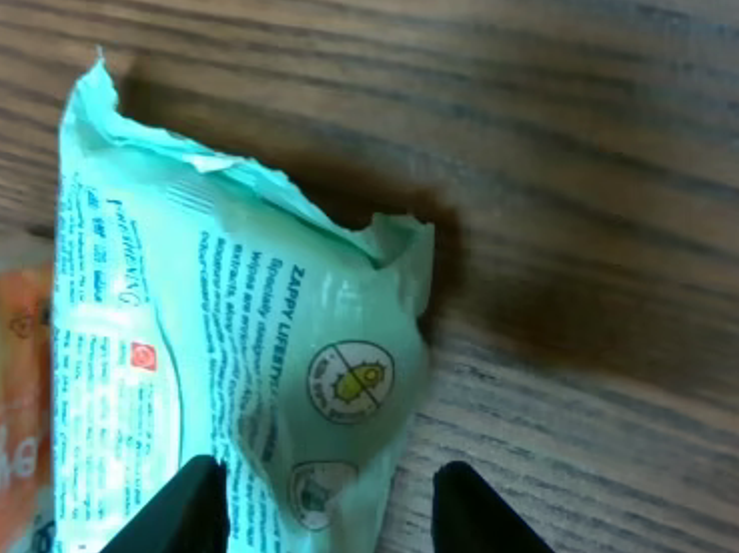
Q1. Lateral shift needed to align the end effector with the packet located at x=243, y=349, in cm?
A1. left by 1.4 cm

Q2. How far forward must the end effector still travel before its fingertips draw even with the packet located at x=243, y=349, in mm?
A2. 10 mm

